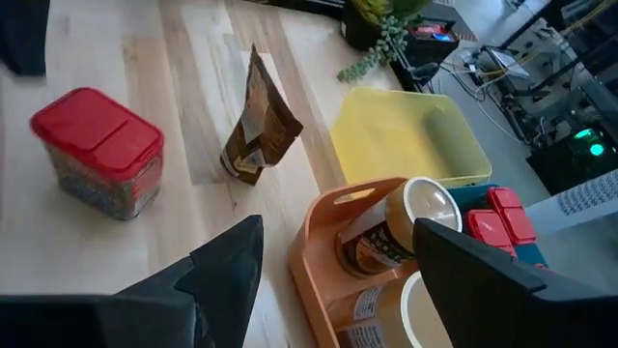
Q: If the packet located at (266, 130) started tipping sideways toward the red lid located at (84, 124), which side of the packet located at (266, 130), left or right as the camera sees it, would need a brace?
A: left
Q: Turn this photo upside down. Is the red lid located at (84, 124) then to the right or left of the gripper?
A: right
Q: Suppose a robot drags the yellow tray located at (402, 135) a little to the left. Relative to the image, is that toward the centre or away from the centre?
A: toward the centre
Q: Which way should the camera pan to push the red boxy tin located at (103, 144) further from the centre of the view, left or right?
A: right
